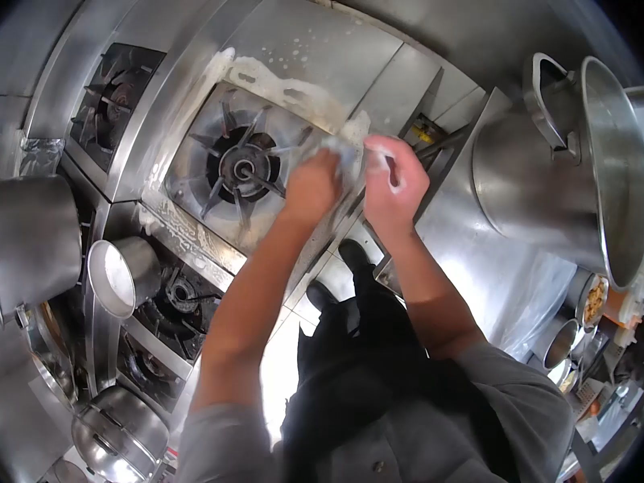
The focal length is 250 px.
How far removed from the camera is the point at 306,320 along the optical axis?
1.30 meters

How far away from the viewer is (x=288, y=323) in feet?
4.28

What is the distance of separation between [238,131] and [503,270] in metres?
0.64

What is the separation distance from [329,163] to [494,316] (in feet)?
1.40

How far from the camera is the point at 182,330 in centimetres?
59.2

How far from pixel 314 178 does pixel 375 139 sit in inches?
5.95

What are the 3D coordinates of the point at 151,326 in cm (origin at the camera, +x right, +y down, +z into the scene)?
(-49.7, 24.9, 56.8)

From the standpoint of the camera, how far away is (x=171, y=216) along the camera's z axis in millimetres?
509

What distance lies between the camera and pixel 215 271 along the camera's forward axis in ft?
1.72

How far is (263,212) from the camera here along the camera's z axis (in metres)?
0.50

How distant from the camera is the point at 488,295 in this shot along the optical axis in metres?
0.39

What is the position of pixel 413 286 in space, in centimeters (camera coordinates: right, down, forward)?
(12.6, 6.0, 31.9)

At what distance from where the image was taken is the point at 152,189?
49.9 cm

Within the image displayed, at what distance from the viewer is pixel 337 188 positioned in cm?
40.7

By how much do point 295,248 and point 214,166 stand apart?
33.0 cm

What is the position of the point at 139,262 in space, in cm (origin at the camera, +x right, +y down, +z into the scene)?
(-42.5, 4.7, 46.2)
